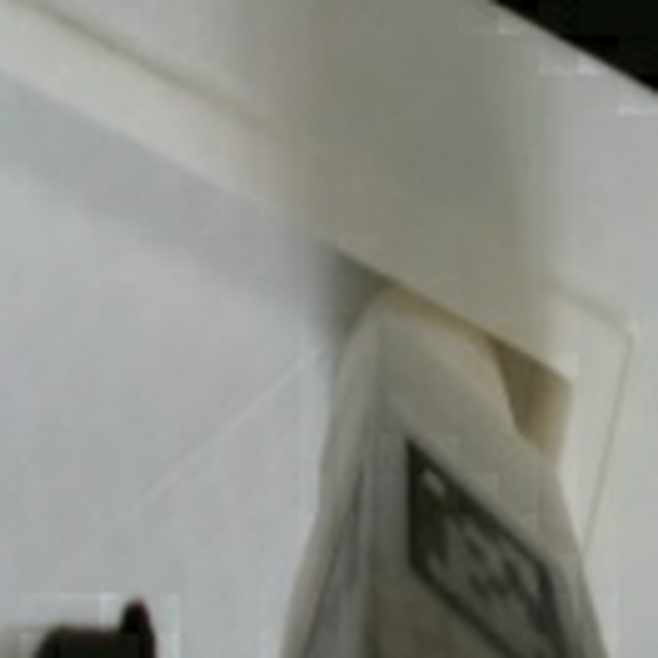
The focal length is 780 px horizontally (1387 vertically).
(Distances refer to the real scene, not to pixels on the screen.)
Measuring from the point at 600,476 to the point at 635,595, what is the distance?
0.01 meters

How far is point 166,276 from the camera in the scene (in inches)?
5.85

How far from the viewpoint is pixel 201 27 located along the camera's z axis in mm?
116

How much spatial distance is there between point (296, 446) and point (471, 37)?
5.9 centimetres

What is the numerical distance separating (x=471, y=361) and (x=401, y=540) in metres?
0.04

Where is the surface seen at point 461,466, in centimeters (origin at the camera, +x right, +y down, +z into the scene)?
(1.6, 0.9, 9.5)

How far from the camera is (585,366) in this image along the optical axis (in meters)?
0.12

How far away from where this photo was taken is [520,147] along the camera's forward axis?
0.11 m

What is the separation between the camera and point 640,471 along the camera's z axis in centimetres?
11.9

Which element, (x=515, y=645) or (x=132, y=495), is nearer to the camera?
(x=515, y=645)

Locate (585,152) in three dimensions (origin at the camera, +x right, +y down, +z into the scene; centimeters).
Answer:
(3.8, -1.5, 11.3)

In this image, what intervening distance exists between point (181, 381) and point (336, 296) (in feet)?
0.10

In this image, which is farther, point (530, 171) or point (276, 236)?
point (276, 236)

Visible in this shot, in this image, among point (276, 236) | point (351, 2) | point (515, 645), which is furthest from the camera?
point (276, 236)

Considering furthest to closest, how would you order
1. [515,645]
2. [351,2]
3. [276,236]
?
[276,236] > [351,2] > [515,645]

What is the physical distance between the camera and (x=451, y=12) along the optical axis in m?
0.11

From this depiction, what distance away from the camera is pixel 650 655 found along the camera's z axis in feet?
0.40

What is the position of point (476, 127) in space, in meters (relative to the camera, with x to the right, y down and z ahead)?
(0.022, -0.017, 0.114)

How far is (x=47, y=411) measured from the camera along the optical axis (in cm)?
15.5

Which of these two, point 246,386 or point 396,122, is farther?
point 246,386

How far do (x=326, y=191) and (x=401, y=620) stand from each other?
0.05 m

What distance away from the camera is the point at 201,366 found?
150 mm
